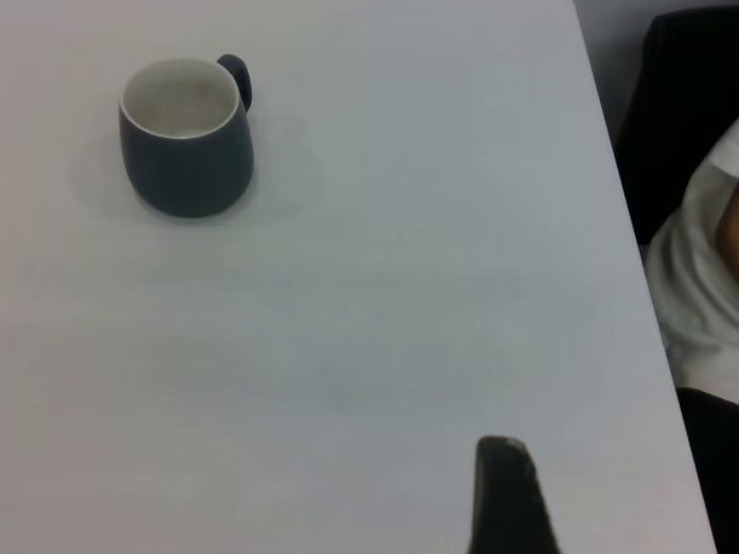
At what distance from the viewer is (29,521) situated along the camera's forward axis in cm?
44.3

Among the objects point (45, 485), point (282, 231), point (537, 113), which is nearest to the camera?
point (45, 485)

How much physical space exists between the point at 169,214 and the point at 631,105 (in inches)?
27.45

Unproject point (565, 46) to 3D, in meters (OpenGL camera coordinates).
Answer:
(0.187, 0.221, -0.714)

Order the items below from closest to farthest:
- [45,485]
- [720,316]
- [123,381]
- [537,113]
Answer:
[45,485]
[123,381]
[537,113]
[720,316]

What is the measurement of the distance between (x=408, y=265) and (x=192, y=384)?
0.602ft

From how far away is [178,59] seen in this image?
0.55m

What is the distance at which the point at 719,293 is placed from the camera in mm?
745

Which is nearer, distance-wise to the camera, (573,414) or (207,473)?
(207,473)

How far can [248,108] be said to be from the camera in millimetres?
628

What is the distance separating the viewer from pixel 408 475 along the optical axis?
0.48 metres

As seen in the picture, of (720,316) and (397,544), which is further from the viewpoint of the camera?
(720,316)

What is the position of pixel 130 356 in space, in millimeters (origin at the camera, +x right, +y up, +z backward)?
(-164, -55, -505)

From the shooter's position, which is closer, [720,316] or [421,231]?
[421,231]

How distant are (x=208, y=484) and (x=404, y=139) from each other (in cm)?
32.9

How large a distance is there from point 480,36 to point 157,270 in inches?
15.11

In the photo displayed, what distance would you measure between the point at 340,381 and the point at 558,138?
303 millimetres

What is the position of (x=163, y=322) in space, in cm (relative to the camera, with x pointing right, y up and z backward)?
(-14.6, -3.2, -52.1)

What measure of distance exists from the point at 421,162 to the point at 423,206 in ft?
0.15

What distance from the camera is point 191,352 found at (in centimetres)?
51.1

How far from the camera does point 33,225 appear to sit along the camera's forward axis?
552 millimetres

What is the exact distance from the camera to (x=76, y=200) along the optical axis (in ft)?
1.86

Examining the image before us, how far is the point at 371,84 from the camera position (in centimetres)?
66.4
